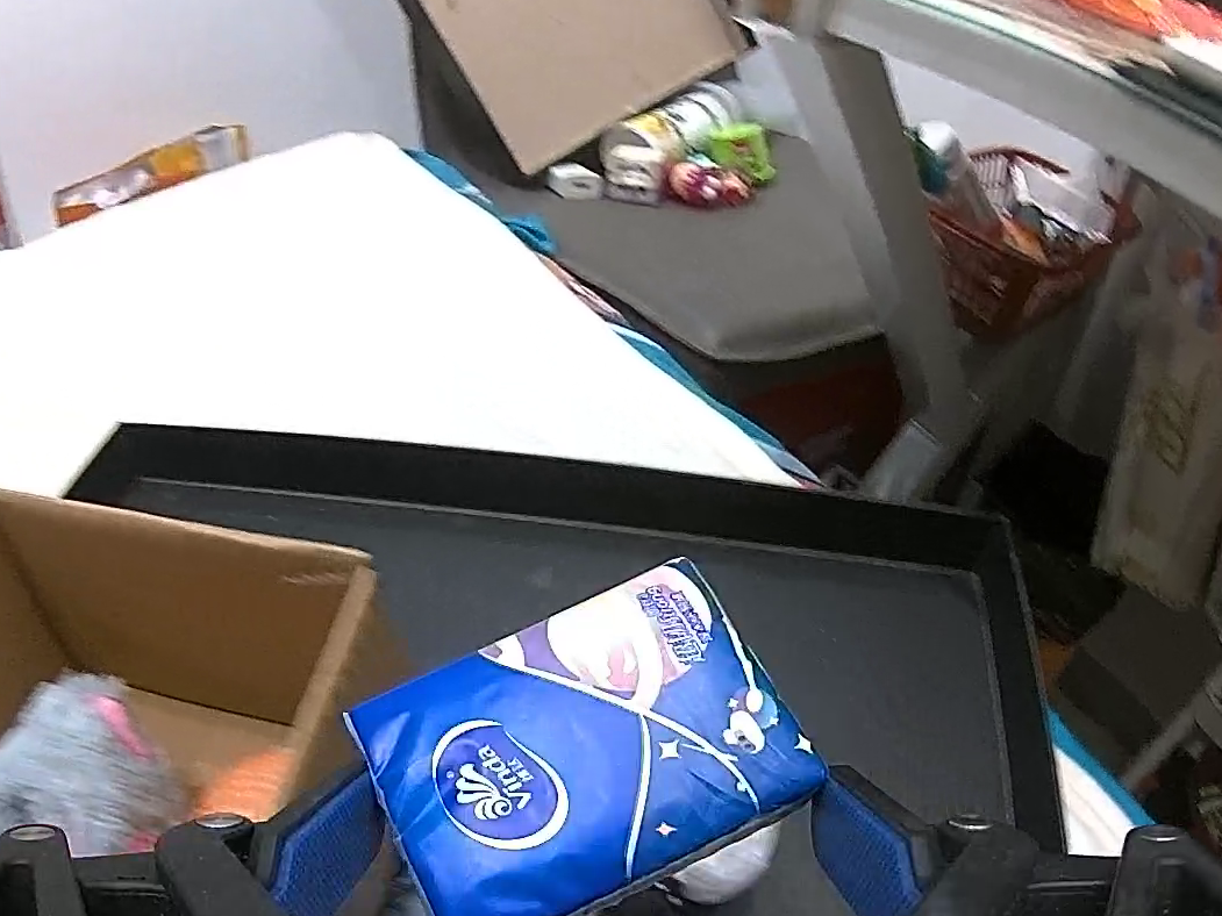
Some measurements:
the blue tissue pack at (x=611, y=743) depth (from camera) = 13.1 cm.
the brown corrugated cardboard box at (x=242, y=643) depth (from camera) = 26.4 cm.
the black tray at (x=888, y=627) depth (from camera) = 34.3 cm.
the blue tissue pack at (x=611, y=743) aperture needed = 6.3 cm.
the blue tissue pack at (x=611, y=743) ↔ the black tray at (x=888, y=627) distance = 24.3 cm.
